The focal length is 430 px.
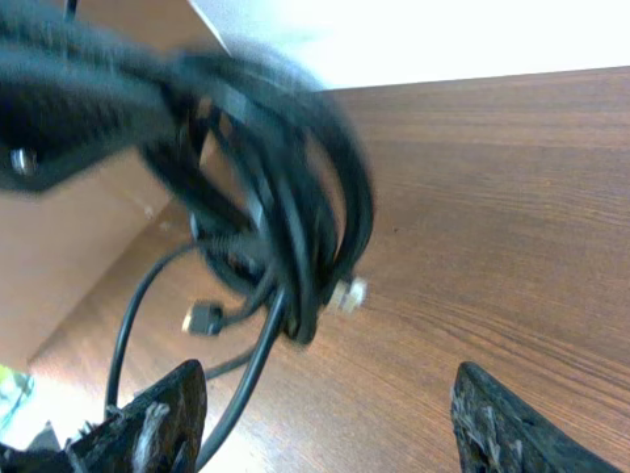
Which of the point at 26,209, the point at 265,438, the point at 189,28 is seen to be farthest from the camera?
the point at 189,28

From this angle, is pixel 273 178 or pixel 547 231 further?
pixel 547 231

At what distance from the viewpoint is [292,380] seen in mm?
493

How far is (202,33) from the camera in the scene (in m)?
0.986

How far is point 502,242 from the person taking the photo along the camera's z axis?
455 mm

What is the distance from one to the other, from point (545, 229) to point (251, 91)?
40.9 cm

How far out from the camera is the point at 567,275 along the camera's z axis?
394 mm

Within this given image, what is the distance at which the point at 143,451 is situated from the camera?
0.066 meters

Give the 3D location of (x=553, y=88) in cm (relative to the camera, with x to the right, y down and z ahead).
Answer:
(32.1, -19.9, 55.7)

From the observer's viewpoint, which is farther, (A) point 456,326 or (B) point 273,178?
(A) point 456,326

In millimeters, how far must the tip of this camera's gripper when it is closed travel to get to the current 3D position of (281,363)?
440

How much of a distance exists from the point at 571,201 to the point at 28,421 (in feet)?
9.335

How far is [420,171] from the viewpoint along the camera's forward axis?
1.964ft

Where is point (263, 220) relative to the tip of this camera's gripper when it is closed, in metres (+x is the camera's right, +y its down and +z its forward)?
(-0.019, -0.039, 0.037)

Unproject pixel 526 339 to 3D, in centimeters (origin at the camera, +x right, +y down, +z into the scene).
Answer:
(19.2, 9.3, 37.8)

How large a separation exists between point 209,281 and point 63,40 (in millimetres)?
595

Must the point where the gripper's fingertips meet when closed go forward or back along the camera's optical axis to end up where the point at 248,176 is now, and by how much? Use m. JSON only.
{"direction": "forward", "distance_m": 0.034}

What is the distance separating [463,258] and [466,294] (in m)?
0.048

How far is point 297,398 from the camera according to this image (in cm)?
47.3

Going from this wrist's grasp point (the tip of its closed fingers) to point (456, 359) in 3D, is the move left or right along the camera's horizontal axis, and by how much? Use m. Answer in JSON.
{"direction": "right", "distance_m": 0.132}

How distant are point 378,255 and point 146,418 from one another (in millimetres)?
486

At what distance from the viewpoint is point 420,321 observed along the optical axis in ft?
1.475

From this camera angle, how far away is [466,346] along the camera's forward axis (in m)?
0.405

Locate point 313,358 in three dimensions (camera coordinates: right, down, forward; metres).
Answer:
(-0.002, 0.141, 0.497)

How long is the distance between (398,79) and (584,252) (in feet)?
1.616

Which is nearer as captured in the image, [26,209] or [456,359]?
[456,359]

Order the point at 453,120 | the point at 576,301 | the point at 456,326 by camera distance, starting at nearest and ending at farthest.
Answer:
the point at 576,301, the point at 456,326, the point at 453,120
